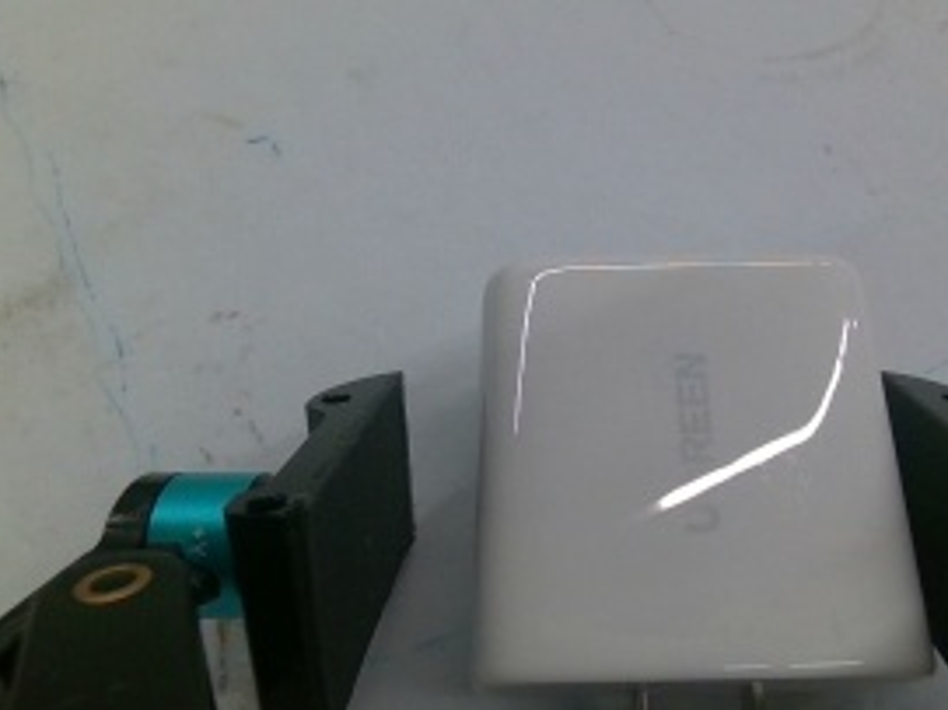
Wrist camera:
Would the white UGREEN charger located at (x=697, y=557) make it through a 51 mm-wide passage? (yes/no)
Yes.

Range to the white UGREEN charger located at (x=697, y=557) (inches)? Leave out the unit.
2.8

